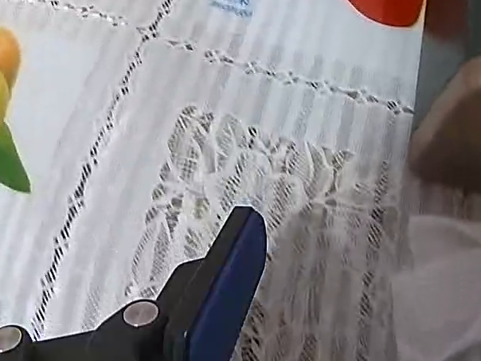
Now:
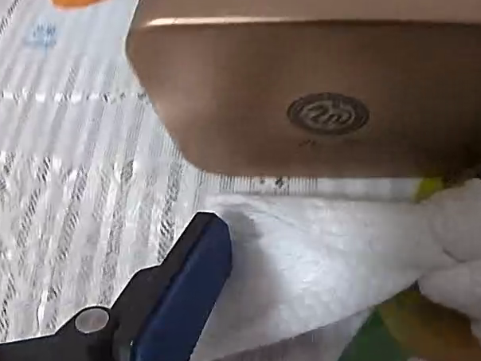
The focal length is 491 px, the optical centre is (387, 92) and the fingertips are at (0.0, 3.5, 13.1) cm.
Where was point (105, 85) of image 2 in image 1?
[314, 74]
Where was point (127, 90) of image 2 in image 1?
[336, 84]
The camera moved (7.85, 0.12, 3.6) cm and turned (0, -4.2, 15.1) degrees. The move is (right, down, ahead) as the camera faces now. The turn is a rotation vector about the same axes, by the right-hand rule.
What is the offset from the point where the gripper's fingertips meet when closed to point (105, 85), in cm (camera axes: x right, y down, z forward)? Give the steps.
In image 1: (314, 74)
Lens distortion: too large to triangulate
Depth ≈ 14.2 cm
Right of the camera ≈ -9.2 cm
Down from the camera ≈ -0.2 cm
From the fingertips = (right, down, depth) - fingertips = (-9.2, -0.2, 14.2) - (0.0, 3.5, 13.1) = (-9.2, -3.7, 1.1) cm
Would the fingertips close on that exact spot? no
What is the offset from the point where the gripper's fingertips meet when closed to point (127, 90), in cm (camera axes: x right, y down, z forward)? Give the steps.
In image 1: (336, 84)
Lens distortion: too large to triangulate
Depth ≈ 14.2 cm
Right of the camera ≈ -8.4 cm
Down from the camera ≈ -0.1 cm
From the fingertips = (right, down, depth) - fingertips = (-8.4, -0.1, 14.2) - (0.0, 3.5, 13.1) = (-8.4, -3.6, 1.1) cm
Would the fingertips close on that exact spot? no
